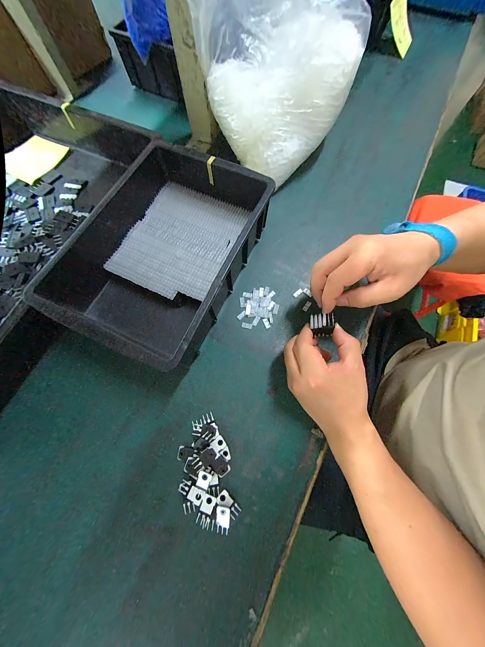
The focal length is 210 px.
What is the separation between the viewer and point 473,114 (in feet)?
4.95

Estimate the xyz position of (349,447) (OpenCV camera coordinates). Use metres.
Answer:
(0.115, 0.133, 0.221)

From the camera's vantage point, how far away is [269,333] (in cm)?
30.5

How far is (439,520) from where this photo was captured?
8.12 inches

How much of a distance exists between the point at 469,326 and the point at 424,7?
1031 mm

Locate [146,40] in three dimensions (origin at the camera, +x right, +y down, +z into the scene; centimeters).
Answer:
(-18.6, -54.9, 39.9)

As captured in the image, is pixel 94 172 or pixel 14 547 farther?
pixel 94 172

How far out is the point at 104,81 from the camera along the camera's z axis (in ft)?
1.72

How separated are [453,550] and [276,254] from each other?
38.9 centimetres

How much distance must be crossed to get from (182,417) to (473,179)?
2.62 meters

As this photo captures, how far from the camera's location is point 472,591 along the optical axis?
0.17 metres

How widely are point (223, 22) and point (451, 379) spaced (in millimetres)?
559

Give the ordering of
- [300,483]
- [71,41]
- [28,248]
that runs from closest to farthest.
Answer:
[300,483]
[28,248]
[71,41]

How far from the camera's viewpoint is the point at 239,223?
0.33 m

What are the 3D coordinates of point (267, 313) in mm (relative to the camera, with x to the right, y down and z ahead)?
(37, -15, 313)

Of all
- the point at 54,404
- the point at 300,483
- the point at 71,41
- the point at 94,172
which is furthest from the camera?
the point at 71,41

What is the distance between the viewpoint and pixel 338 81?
0.30 meters

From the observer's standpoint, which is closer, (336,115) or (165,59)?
(336,115)

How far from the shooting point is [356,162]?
16.49 inches

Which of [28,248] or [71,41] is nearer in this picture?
[28,248]

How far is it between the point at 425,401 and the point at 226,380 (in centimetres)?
26.7

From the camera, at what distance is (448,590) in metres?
0.17

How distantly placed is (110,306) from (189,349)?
0.473ft
